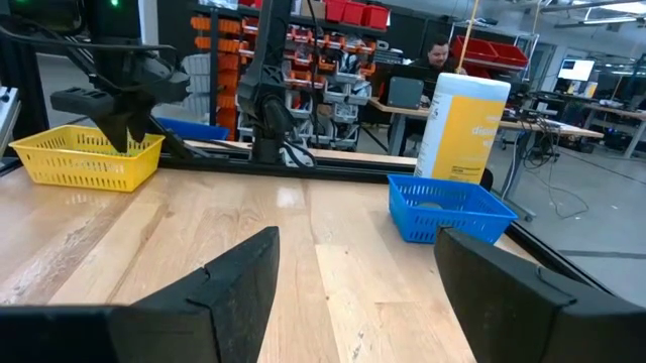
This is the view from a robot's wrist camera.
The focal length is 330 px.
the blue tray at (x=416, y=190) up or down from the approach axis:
down
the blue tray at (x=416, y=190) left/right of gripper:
right
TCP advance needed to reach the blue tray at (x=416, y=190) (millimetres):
377
